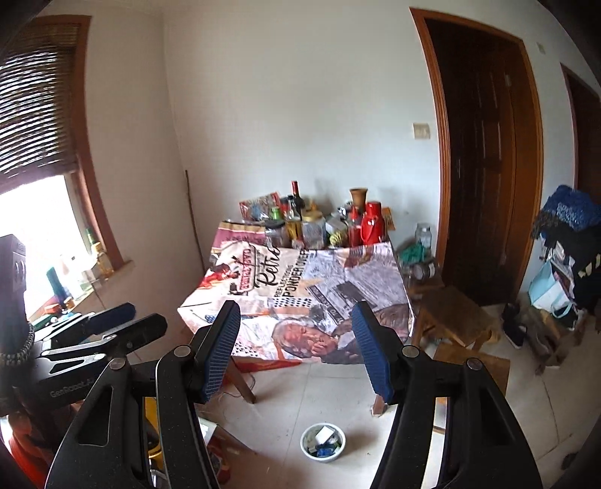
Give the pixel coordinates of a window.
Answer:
[34,226]

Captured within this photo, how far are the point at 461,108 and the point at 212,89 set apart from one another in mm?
2027

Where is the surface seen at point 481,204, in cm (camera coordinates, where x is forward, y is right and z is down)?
(150.9, 164.4, -38.7)

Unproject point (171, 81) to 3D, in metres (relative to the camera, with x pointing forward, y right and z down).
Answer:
(1.069, -0.800, -1.098)

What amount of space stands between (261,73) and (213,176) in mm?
685

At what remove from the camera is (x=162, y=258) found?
3.889 feet

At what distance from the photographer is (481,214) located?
1.534 meters

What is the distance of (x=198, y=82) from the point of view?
106.0 centimetres

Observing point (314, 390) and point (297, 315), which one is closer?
point (297, 315)

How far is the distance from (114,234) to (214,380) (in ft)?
3.734

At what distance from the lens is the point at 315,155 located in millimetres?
1158

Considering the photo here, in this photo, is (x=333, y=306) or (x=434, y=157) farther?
(x=434, y=157)

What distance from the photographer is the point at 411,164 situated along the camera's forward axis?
105.7 cm

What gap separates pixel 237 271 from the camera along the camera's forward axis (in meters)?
0.956

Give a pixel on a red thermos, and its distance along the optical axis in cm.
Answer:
[372, 222], 88.7 cm

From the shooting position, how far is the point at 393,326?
570 mm

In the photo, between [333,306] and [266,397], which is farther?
[266,397]

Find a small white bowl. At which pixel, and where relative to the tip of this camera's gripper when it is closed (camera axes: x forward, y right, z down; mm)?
(323, 442), offset (603, 128, 796)

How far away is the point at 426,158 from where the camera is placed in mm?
1016

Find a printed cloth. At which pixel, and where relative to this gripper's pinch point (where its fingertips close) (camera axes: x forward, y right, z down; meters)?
(301, 293), offset (0.623, 0.023, 0.112)

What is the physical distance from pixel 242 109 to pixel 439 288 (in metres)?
1.444
